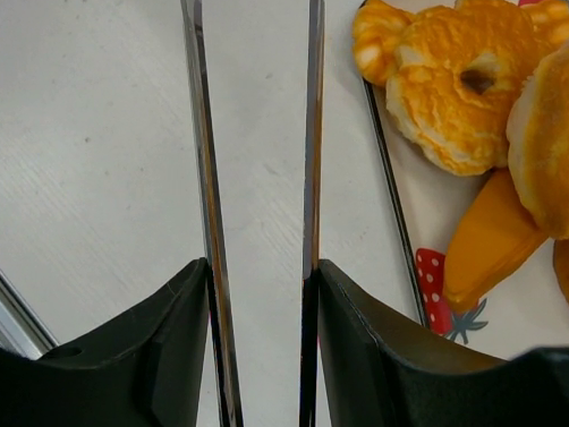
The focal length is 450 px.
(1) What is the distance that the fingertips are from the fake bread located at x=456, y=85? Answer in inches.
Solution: The fingertips are 9.7 inches from the fake bread located at x=456, y=85.
